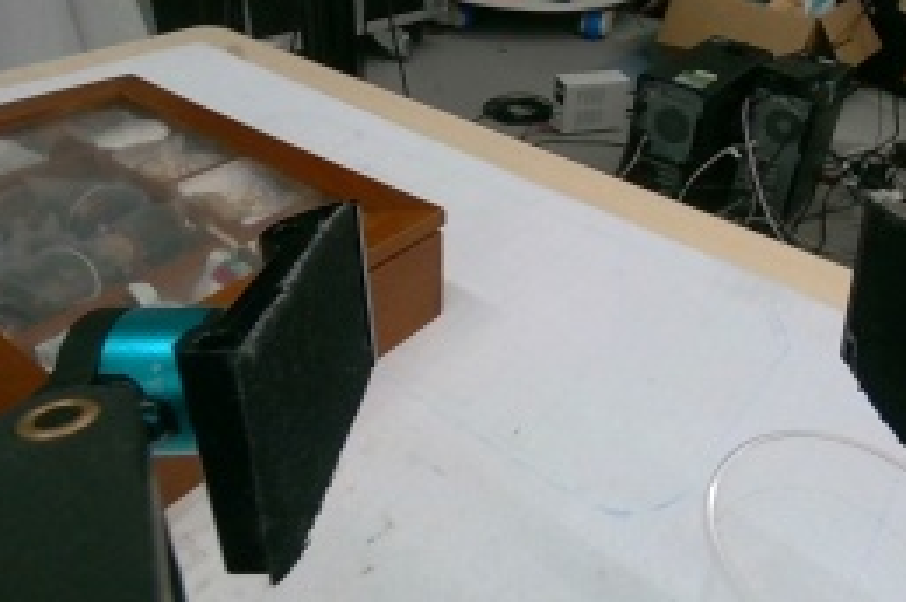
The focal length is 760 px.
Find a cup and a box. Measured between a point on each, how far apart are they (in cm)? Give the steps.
Cup: pixel (844, 582), depth ≈ 22.7 cm
Box: pixel (732, 5), depth ≈ 244.6 cm
Difference in the image plane ≈ 113.1 cm
Depth difference = 244.6 - 22.7 = 221.9 cm
Distance = √(difference in the image plane² + depth difference²) = √(113.1² + 221.9²) = 249.1 cm
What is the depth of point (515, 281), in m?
0.429
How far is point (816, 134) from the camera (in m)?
1.731
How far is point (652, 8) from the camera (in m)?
3.164
